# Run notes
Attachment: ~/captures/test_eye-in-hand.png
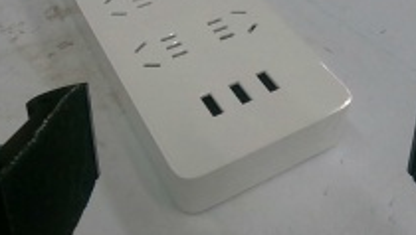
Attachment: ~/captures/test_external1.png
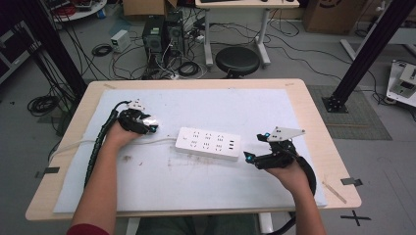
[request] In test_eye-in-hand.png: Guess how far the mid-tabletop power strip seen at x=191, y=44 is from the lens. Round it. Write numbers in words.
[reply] Eight inches.
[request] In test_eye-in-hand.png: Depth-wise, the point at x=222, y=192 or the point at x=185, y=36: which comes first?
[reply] The point at x=222, y=192.
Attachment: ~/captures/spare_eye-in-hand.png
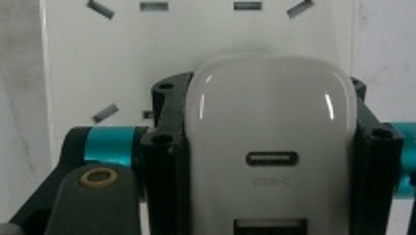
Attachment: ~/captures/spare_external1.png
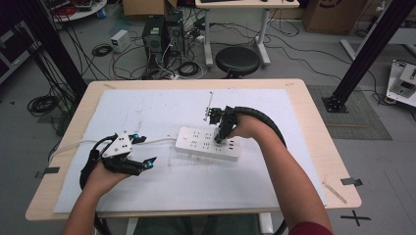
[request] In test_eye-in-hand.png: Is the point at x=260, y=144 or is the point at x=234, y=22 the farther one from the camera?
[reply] The point at x=234, y=22.
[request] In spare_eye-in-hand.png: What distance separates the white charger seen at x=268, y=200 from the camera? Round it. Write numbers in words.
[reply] Four inches.
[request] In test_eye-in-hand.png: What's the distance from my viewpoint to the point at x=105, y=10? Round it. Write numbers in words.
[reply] Nine inches.
